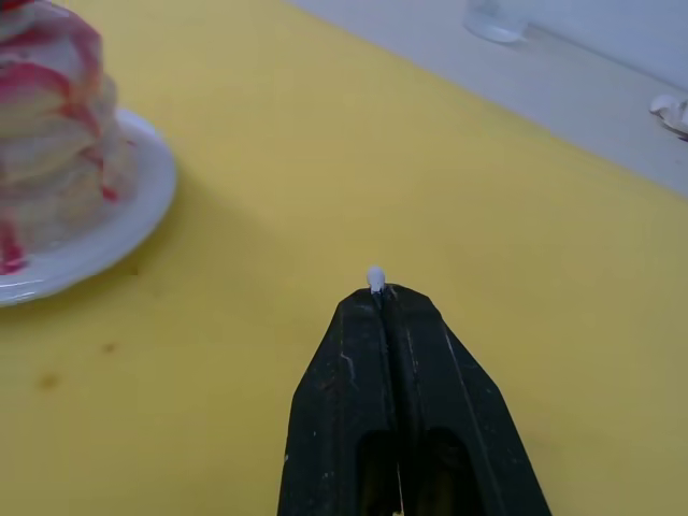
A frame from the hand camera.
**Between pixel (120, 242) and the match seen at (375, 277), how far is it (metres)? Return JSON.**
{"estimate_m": 0.093}

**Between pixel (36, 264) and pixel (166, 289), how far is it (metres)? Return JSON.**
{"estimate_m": 0.038}

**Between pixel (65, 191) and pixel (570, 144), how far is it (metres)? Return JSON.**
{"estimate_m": 0.293}

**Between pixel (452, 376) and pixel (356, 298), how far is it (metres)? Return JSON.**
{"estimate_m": 0.027}

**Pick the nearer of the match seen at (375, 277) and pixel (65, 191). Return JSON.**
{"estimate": "match seen at (375, 277)"}

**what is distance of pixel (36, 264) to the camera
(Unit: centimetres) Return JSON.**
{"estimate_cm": 12.7}

